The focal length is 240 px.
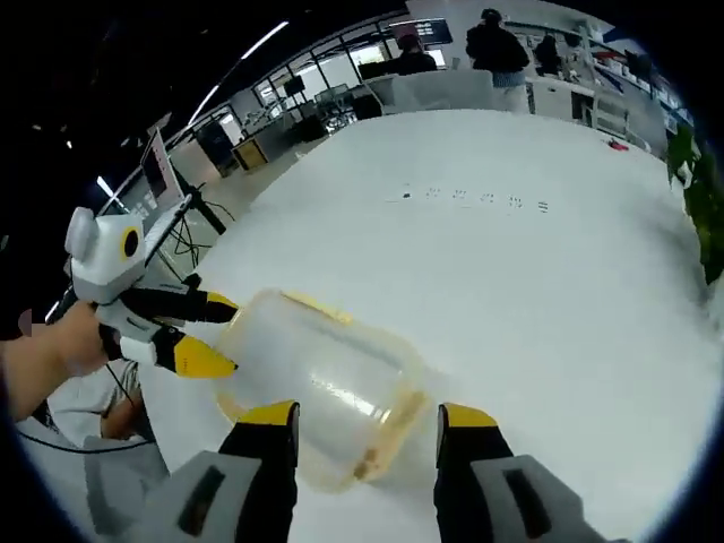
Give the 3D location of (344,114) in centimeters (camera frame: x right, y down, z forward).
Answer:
(-34.4, -314.3, 345.3)

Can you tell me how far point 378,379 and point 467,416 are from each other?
126 mm

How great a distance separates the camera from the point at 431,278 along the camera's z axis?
0.25 meters

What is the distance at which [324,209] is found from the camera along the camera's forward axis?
41.7 cm

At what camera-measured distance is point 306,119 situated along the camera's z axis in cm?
363.5

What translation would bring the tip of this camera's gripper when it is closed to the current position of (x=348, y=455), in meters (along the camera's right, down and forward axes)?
(-0.024, 0.088, 0.041)

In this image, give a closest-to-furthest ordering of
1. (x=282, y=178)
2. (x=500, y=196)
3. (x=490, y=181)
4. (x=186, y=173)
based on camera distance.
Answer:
1. (x=500, y=196)
2. (x=490, y=181)
3. (x=282, y=178)
4. (x=186, y=173)

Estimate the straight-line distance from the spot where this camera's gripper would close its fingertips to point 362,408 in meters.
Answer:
0.08

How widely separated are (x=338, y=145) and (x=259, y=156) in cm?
410.4

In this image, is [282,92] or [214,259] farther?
[282,92]

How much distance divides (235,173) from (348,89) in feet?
9.37

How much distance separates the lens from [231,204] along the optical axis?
3029 millimetres

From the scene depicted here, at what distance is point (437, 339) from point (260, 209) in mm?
543

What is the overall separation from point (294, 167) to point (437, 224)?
581mm

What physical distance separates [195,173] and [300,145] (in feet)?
8.05

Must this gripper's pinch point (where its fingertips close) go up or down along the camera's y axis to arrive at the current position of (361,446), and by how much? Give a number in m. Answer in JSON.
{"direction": "down", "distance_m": 0.078}

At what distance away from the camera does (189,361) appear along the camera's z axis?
13.5 centimetres

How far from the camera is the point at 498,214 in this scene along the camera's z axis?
0.27 metres

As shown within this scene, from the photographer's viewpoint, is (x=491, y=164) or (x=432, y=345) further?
(x=491, y=164)

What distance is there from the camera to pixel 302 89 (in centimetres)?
300.7

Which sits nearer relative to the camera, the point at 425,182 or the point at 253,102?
the point at 425,182

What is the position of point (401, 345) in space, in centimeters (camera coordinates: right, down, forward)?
(3.5, 5.3, 21.6)

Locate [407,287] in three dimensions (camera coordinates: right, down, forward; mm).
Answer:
(47, -1, 252)

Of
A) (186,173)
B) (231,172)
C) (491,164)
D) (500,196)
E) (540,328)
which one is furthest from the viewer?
(231,172)

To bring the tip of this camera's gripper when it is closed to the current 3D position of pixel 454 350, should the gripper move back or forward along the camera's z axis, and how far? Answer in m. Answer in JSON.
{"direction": "forward", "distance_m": 0.067}

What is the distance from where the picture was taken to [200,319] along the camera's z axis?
20.1cm

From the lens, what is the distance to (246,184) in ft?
11.11
